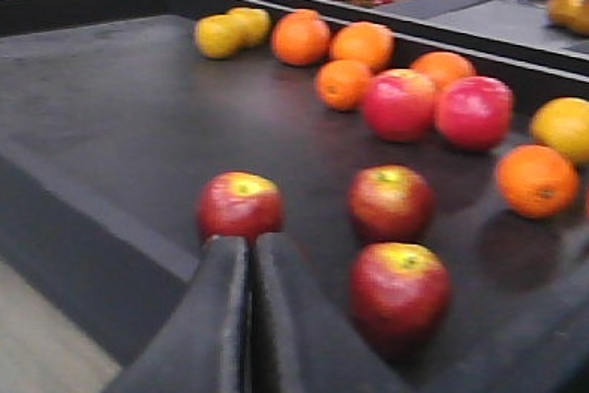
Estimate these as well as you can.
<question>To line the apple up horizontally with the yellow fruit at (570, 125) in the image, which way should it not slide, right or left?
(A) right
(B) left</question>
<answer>(B) left</answer>
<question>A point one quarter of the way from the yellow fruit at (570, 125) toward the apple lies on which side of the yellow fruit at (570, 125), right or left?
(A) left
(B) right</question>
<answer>(A) left</answer>
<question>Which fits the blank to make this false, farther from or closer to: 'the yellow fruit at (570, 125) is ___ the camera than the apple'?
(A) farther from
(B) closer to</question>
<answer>(B) closer to</answer>
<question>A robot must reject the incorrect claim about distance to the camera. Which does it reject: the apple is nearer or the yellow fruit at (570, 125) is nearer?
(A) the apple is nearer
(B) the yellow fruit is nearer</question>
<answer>(B) the yellow fruit is nearer</answer>
